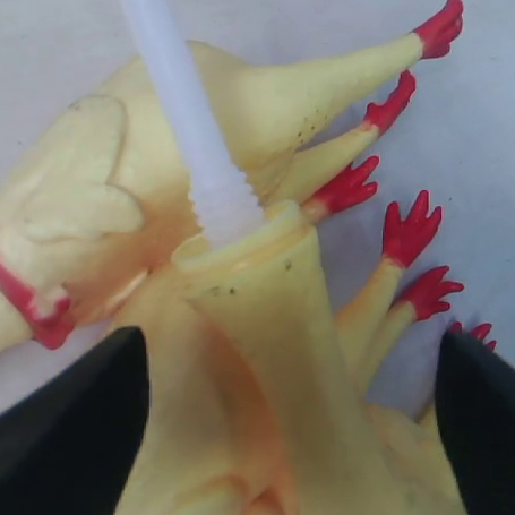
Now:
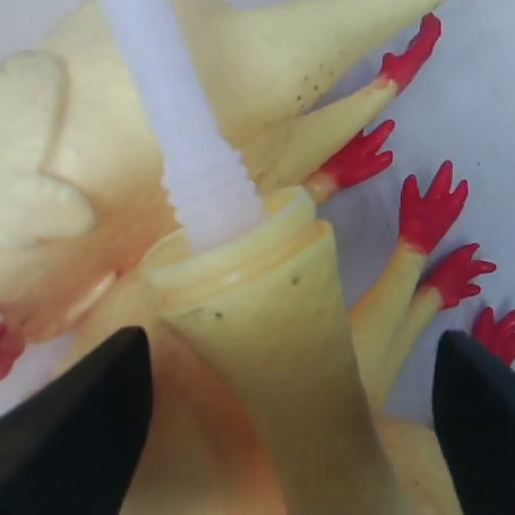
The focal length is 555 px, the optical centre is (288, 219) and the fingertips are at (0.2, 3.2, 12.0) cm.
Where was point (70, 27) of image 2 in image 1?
[126, 78]
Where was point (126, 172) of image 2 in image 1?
[168, 186]
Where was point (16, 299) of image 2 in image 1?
[77, 282]
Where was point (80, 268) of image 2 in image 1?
[125, 261]
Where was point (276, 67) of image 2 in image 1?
[281, 110]
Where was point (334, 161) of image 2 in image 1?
[326, 189]
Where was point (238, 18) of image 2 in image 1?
[253, 74]
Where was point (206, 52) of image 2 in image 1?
[228, 99]
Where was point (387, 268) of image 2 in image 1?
[369, 281]
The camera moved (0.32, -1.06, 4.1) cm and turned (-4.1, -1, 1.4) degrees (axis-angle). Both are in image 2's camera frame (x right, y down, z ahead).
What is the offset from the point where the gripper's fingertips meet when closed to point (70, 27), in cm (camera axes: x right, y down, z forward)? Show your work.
Same point in image 1: (126, 78)
Lens distortion: small
With the camera's turn undone = (126, 78) rotated by (4.1, 1, -1.4) degrees = (129, 40)
Shift in x = 129 - 70 = 59 px
Pixels from centre = 129 - 288 = -159 px
Depth = (focal length · move right - pixels from centre · move ahead) / shift = (555 · 0.32 - (-159) · 4.1) / 59 = (177.6 - (-651.9)) / 59 = 829.5 / 59 = 14.1 cm
Right of the camera = (x - centre x) · depth / focal length = (70 - 288) · 14.1 / 555 = -5.5 cm
Down from the camera = (y - centre y) · depth / focal length = (27 - 219) · 14.1 / 555 = -4.9 cm
Offset = (right, down, depth) - fingertips = (-5.5, -4.9, 14.1) - (0.2, 3.2, 12.0) = (-5.7, -8.1, 2.1) cm
If I closed now, would that point be between the fingertips? no
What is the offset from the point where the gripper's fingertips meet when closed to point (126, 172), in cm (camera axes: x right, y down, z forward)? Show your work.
Same point in image 1: (168, 186)
Lens distortion: small
With the camera's turn undone = (168, 186) rotated by (4.1, 1, -1.4) degrees = (176, 149)
Shift in x = 176 - 126 = 50 px
Pixels from centre = 176 - 288 = -112 px
Depth = (focal length · move right - pixels from centre · move ahead) / shift = (555 · 0.32 - (-112) · 4.1) / 50 = (177.6 - (-459.2)) / 50 = 636.8 / 50 = 12.7 cm
Right of the camera = (x - centre x) · depth / focal length = (126 - 288) · 12.7 / 555 = -3.7 cm
Down from the camera = (y - centre y) · depth / focal length = (172 - 219) · 12.7 / 555 = -1.1 cm
Offset = (right, down, depth) - fingertips = (-3.7, -1.1, 12.7) - (0.2, 3.2, 12.0) = (-3.9, -4.3, 0.7) cm
If I closed now, would that point be between the fingertips? no
